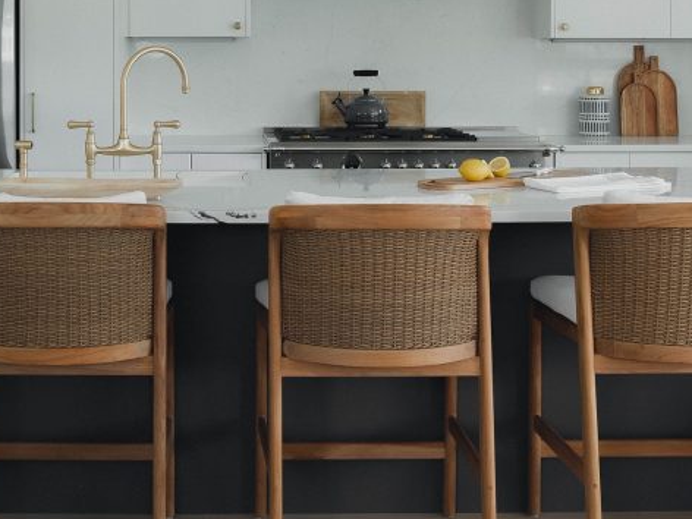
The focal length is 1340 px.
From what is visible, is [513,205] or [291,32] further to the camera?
[291,32]

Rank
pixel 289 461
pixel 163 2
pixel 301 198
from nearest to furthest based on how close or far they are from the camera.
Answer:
pixel 301 198, pixel 289 461, pixel 163 2

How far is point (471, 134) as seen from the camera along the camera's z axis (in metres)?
5.74

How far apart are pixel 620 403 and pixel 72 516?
1416 mm

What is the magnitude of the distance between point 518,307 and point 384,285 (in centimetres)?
77

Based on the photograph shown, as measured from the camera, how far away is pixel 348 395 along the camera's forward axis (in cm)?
342

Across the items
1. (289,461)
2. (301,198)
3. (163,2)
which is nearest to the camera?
(301,198)

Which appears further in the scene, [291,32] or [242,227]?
[291,32]

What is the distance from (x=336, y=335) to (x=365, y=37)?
3369 mm

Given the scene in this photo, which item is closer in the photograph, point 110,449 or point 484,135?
point 110,449

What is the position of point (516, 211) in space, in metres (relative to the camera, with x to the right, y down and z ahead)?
(0.37, -0.11, 3.02)

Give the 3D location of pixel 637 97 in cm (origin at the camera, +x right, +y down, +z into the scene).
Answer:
(127, -71, 607)

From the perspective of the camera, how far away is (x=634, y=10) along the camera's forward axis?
18.6 feet

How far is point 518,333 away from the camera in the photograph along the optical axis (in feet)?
11.3

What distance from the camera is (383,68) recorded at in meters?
5.99

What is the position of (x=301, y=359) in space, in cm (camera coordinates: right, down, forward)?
(-9, 21, 281)

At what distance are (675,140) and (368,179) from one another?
2.52 metres

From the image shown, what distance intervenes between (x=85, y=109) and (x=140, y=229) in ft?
8.84

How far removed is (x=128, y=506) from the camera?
134 inches

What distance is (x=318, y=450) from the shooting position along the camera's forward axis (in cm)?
326

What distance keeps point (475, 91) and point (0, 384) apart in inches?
129

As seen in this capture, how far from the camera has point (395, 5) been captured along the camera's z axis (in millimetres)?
5948

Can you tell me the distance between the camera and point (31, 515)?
132 inches
